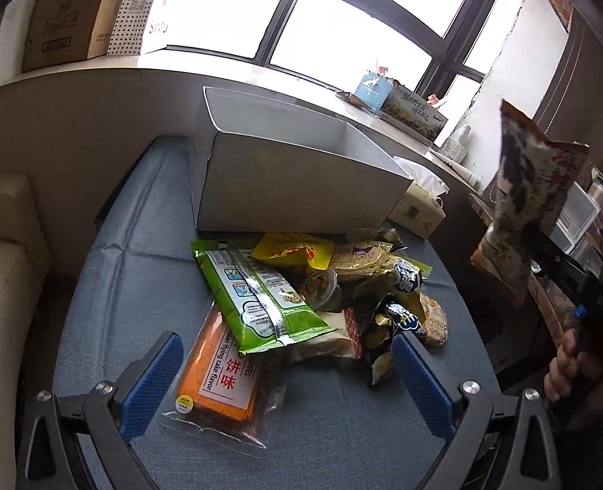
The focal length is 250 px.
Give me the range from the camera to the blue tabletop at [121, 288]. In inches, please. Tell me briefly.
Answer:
Approximately 7.3 inches.
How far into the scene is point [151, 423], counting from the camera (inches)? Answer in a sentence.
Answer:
Point [151, 423] sits about 4.8 inches away.
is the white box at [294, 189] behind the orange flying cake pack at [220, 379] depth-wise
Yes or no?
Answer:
yes
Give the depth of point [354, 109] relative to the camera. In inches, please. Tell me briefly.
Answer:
25.4 inches.
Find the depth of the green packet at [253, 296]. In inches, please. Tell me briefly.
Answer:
Roughly 7.9 inches.
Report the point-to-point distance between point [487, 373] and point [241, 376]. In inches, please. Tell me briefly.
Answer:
15.9 inches
